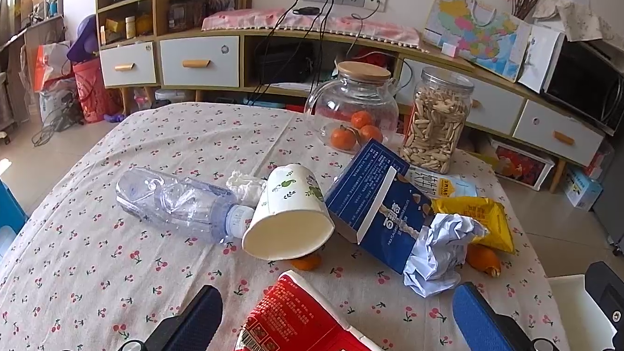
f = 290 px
1. If someone blew on the crumpled paper ball from the side facing away from the middle of the photo, which way would it drift in the image, left or right?
left
2. Which way does the crumpled paper ball travel if it's shoved outward, away from the photo's middle, right or left?
right
